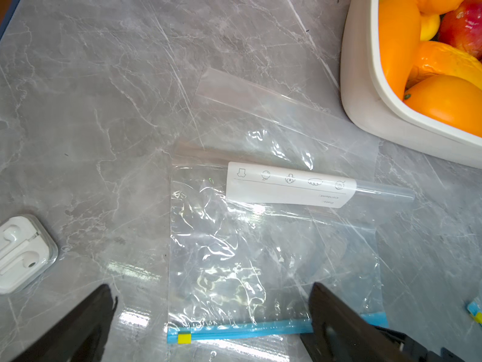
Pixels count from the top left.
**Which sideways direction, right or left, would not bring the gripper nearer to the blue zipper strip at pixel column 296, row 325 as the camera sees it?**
left

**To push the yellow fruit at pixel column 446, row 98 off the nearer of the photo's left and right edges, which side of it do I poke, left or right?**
left

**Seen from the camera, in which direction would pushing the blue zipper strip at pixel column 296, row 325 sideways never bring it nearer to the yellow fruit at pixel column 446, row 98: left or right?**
left

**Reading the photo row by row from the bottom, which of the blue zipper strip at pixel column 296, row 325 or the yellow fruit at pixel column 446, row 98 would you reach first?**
the blue zipper strip

